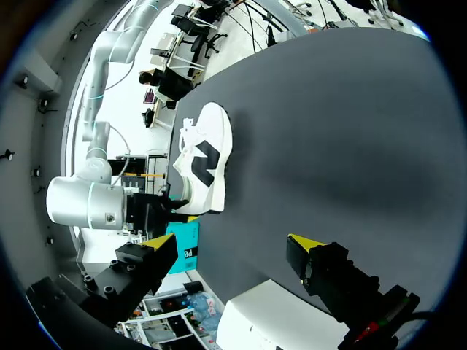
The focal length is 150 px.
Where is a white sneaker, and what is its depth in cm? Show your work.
Location: (200, 163)
Endpoints: (179, 155), (226, 161)
Span in the image = √((226 - 179)² + (161 - 155)²) = 47 px
Actual span ≈ 11.5 cm
Depth = focal length · actual span / span in the image = 150 · 11.5 / 47 = 36.7 cm
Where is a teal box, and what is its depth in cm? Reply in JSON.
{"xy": [187, 232], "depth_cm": 62.5}
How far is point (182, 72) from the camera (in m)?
2.826
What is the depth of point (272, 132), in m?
0.362
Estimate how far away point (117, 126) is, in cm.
233.0
